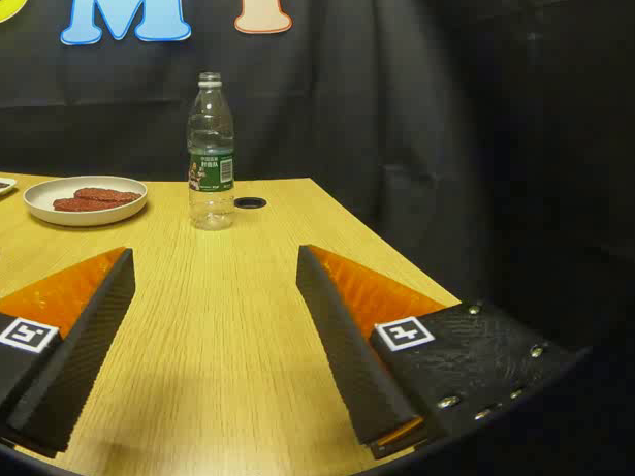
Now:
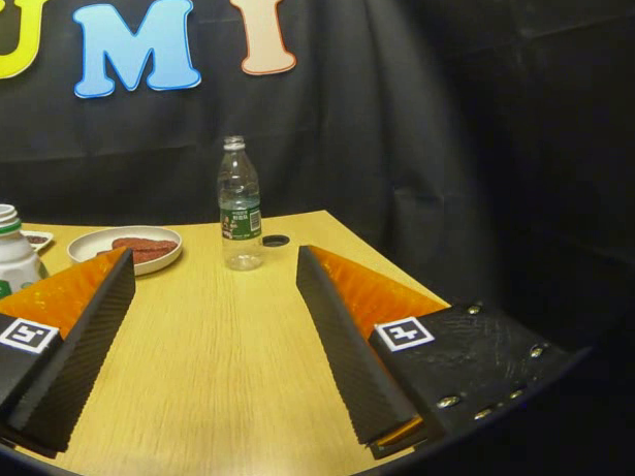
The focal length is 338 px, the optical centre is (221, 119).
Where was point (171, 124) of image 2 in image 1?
[156, 77]
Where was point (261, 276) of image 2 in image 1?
[230, 238]
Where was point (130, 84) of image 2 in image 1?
[118, 33]
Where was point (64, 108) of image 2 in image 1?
[48, 56]
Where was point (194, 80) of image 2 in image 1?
[184, 32]
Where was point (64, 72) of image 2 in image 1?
[52, 20]
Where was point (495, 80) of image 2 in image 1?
[499, 51]
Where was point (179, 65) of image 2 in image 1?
[169, 17]
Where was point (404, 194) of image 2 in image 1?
[395, 169]
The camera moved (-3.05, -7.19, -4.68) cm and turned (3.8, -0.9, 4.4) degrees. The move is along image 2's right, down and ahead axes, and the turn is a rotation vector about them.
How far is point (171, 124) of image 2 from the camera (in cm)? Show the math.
Same point in image 1: (156, 77)
Lens distortion: too large to triangulate
Estimated depth ≈ 96.7 cm
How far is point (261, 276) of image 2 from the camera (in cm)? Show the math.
Same point in image 1: (230, 238)
Lens distortion: too large to triangulate
Estimated depth ≈ 45.2 cm
